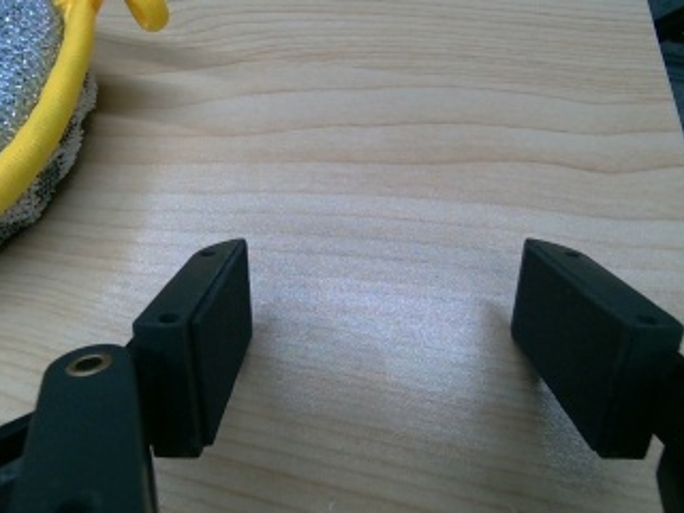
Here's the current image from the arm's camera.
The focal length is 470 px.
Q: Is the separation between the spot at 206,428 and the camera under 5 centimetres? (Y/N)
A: N.
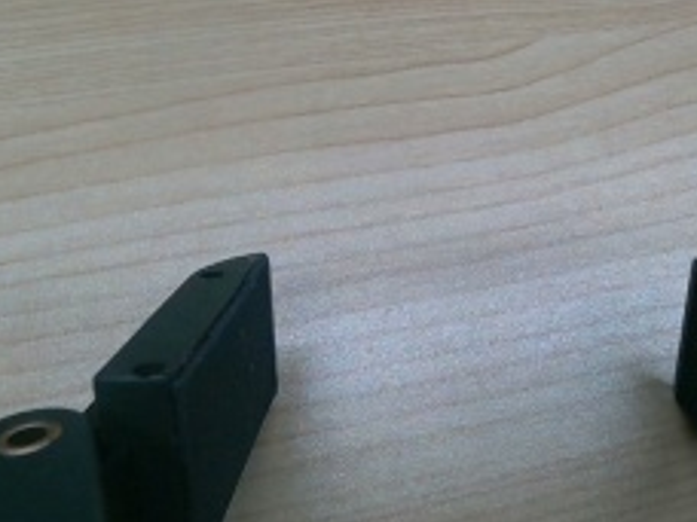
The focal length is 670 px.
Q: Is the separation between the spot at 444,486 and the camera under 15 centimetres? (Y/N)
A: Y.
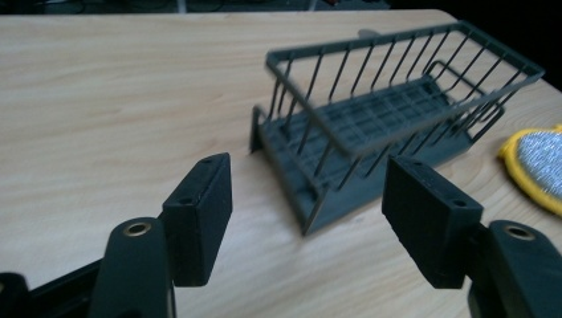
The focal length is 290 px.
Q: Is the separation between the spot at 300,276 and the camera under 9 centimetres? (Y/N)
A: N.
